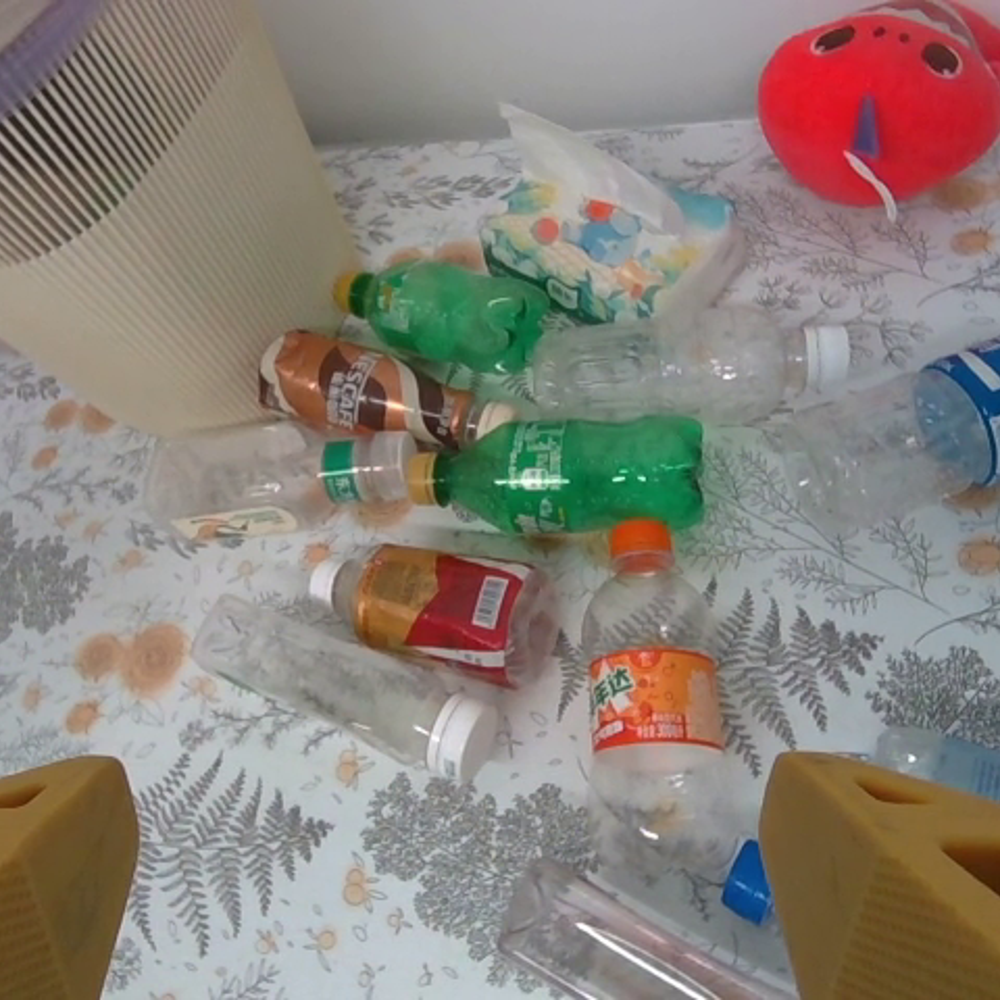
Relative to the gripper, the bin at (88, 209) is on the left.
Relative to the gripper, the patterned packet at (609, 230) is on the right.
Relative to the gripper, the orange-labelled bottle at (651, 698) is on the right.
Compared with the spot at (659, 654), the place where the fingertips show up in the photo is lower.
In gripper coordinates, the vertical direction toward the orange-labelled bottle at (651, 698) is down.
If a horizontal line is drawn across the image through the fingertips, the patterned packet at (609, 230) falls above it.
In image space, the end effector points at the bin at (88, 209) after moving up.
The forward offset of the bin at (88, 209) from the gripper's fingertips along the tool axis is 0.346 m.
